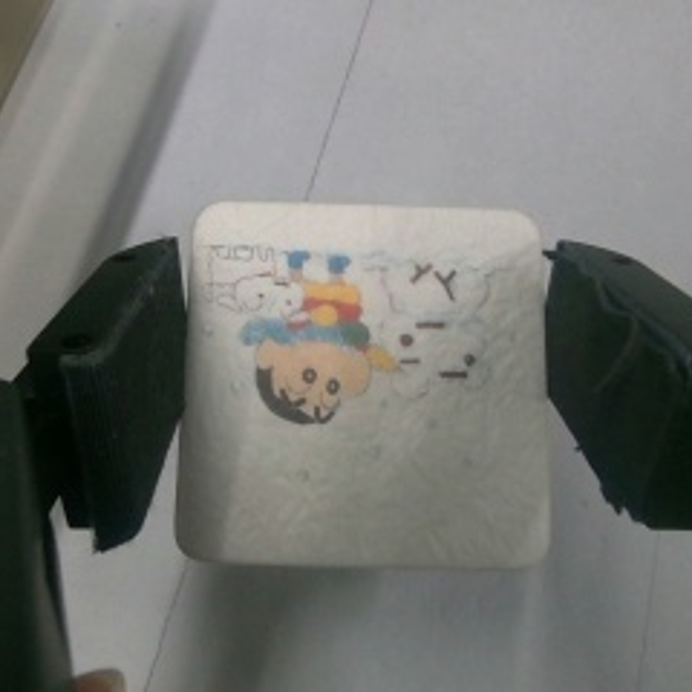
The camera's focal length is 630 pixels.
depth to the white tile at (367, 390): 89 mm
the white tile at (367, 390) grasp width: 51 mm
